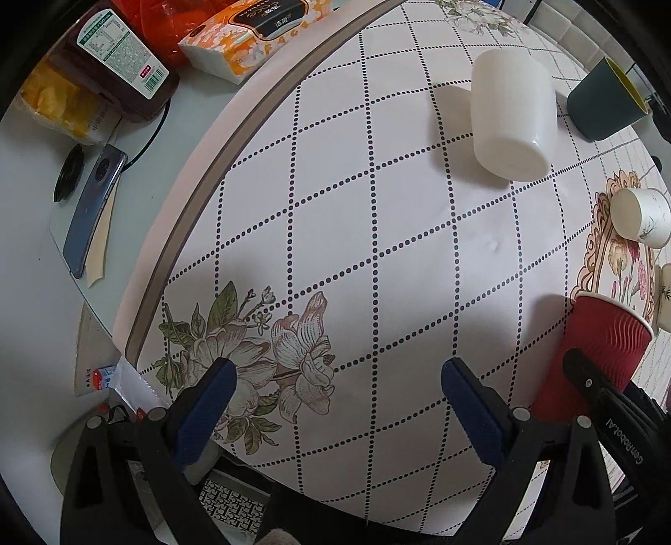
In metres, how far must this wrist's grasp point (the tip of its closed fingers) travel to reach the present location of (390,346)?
0.05

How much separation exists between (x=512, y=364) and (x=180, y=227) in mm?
291

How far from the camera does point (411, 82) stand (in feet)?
0.55

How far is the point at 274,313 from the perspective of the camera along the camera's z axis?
0.17 metres

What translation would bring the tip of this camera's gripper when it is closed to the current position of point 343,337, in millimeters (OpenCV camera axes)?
(4, 1, 42)

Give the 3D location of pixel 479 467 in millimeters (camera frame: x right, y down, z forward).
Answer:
(129, 165, 162)

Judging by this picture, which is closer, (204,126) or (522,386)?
(522,386)

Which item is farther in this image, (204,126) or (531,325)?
(204,126)

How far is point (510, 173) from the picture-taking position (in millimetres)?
146

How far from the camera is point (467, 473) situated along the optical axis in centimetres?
16.3

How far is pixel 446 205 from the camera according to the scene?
0.549 ft

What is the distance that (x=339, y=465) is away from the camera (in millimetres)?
171

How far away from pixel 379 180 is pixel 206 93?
0.20 meters

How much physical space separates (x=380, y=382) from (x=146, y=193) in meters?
0.27

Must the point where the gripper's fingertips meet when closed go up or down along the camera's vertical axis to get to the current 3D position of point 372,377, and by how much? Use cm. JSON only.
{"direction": "down", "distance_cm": 3.0}

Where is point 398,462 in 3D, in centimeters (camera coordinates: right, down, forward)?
(4.9, 14.4, 16.8)

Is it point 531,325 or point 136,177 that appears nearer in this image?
point 531,325

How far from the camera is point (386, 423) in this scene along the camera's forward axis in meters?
0.17

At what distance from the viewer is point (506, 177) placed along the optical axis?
153mm

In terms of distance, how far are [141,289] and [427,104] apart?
30.0cm

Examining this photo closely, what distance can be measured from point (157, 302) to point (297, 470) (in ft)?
0.61

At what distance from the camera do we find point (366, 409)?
17.0cm

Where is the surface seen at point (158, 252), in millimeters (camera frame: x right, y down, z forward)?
(-156, -28, 184)

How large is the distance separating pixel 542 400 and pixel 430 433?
4.21 inches

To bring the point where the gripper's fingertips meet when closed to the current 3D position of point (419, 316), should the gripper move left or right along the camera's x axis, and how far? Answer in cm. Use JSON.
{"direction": "right", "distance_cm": 5.6}
